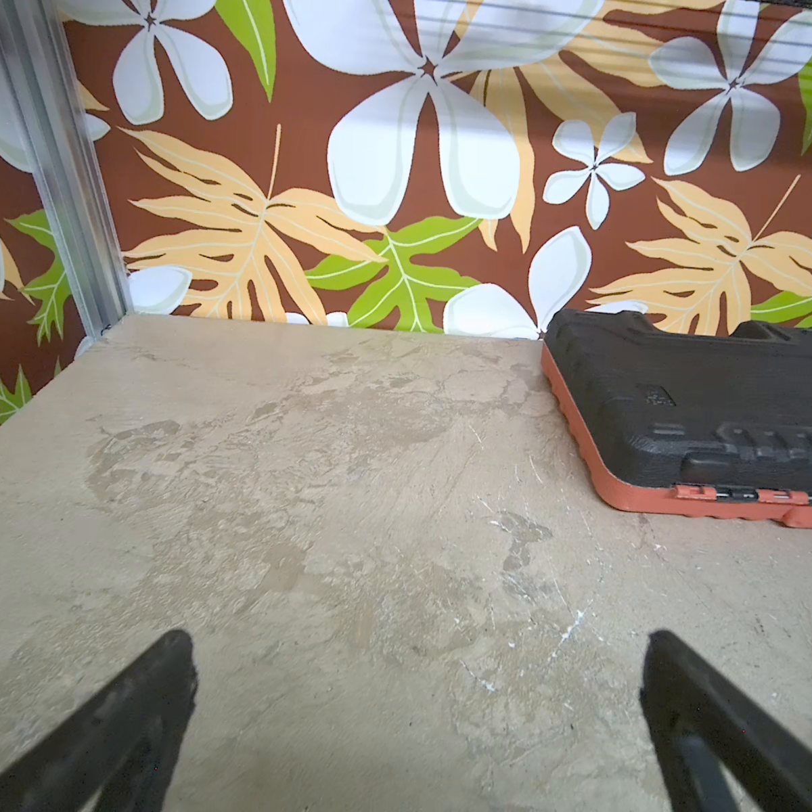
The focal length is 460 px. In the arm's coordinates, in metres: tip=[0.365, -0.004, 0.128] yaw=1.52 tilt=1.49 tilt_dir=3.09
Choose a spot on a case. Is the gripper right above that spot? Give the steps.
Case: at (757, 424)
Spot straight below the gripper: below the image
Gap right in the image ≈ 0.218 m
Gap up in the image ≈ 0.179 m
Image right, in the arm's axes = (cos(yaw), sin(yaw)) = (cos(1.52), sin(1.52)) = (0.051, 0.999)
Image up, in the arm's axes = (-sin(yaw), cos(yaw)) = (-0.999, 0.051)
Move = gap right × image right + gap up × image up = 0.218 × (0.051, 0.999) + 0.179 × (-0.999, 0.051) = (-0.168, 0.227) m
New position = tip + move = (0.365, -0.004) + (-0.168, 0.227) = (0.197, 0.223) m
Length of the move = √((-0.168)² + 0.227²) = 0.282 m
Lined up (within 0.02 m)? 0.282 ≥ 0.02, so no
